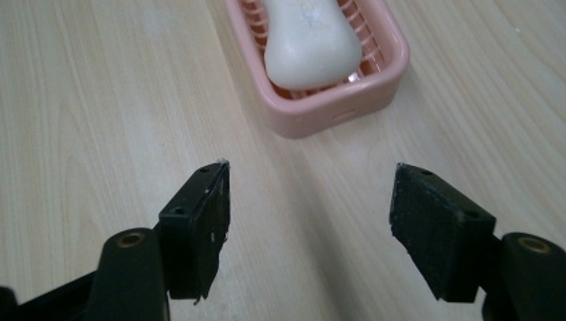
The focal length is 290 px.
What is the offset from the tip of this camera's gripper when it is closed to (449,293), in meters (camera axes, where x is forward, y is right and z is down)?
(-0.042, 0.032, 0.026)

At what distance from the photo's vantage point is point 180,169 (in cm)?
18.0

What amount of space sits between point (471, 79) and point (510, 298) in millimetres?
165

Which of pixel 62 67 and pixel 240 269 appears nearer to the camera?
pixel 240 269

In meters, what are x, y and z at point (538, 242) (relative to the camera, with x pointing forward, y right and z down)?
(0.063, 0.056, 0.018)

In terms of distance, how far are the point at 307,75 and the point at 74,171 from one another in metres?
0.16

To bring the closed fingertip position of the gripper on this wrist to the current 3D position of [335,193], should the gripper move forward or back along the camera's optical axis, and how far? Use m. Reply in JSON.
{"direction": "forward", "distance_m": 0.056}

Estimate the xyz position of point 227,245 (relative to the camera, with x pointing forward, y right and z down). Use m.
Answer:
(0.166, -0.031, 0.049)

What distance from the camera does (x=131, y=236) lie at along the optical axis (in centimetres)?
6.6

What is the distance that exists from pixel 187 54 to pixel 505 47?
210mm

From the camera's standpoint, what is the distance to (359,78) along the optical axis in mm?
157

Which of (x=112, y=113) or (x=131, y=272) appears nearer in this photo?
(x=131, y=272)

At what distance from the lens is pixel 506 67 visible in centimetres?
18.0

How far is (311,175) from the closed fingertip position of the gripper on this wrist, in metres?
0.06

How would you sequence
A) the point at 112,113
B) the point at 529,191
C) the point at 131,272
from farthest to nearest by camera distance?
the point at 112,113
the point at 529,191
the point at 131,272

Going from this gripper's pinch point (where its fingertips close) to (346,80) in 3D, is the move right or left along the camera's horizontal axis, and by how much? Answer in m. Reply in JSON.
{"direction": "right", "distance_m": 0.025}

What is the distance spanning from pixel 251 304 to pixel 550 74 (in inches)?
8.83

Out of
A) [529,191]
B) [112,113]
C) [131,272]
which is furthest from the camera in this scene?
[112,113]

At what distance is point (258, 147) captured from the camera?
0.18 metres

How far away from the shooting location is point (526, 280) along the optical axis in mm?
53

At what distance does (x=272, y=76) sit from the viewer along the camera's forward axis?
0.500ft

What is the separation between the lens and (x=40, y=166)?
0.19 meters

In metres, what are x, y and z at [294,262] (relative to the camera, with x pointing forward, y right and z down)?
(0.161, 0.007, 0.057)

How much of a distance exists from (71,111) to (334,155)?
0.592 ft

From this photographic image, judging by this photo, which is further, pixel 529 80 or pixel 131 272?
pixel 529 80

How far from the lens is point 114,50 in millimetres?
209

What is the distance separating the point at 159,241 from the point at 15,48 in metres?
0.25
